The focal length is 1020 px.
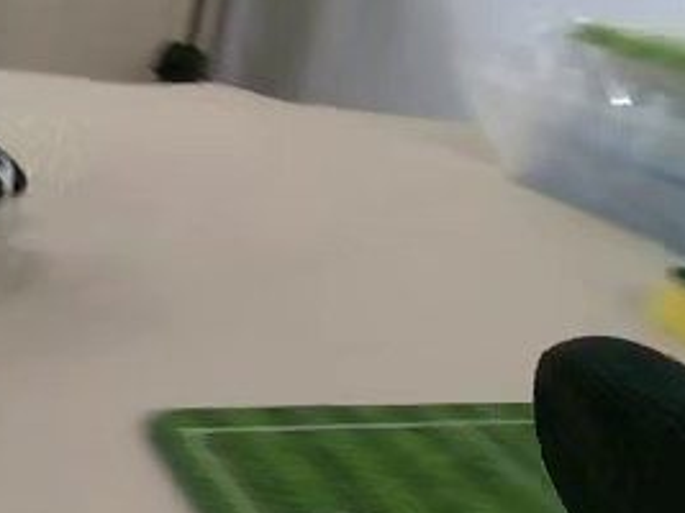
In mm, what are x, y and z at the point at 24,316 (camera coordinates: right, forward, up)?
(-115, 353, -21)

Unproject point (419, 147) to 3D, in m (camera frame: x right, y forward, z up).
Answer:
(0.060, 0.874, 0.090)

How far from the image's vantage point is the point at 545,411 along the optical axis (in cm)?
10.4

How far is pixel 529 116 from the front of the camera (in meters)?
0.828

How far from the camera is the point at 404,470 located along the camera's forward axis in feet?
1.033

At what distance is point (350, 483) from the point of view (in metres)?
0.299

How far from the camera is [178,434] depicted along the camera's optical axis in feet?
0.983

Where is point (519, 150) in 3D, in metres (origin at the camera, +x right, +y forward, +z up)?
(0.134, 0.833, 0.082)

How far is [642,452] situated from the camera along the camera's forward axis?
0.086 metres

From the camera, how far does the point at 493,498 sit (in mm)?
312

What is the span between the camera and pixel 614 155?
2.538 ft

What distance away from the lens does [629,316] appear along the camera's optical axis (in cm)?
54.3
